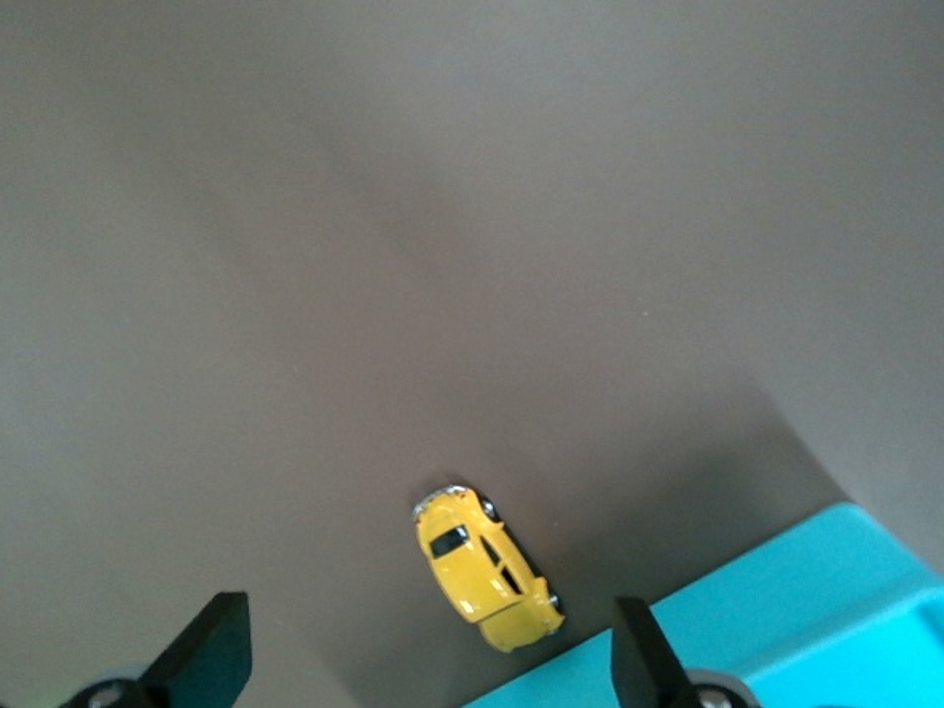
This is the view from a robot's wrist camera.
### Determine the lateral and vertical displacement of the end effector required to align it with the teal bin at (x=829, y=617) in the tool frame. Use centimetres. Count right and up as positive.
[16, -5]

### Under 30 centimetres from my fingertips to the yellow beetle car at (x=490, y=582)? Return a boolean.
true

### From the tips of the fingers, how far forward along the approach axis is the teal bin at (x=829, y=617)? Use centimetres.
8

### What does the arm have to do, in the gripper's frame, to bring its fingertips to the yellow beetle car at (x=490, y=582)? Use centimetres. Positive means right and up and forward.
[2, -7, 18]

